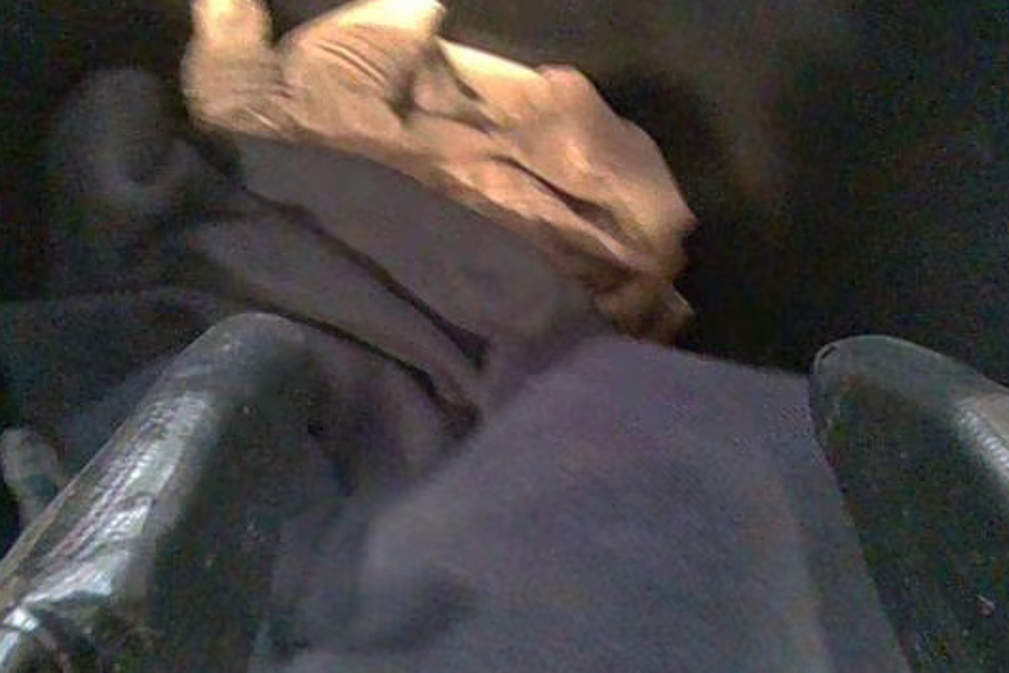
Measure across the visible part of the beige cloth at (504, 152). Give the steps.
Real size ≈ 19.8 cm
Edges: (192, 2), (682, 237)
Apparent size = sqrt((682 - 192)^2 + (237 - 2)^2) = 543 px
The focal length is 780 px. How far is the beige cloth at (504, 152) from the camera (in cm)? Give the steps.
Depth = focal length * real size / apparent size = 780 * 19.8 / 543 = 28.4 cm
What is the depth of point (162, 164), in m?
0.248
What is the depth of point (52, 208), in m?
0.253
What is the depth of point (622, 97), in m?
0.277
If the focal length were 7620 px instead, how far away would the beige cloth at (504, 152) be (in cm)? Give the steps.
Depth = focal length * real size / apparent size = 7620 * 19.8 / 543 = 277.9 cm
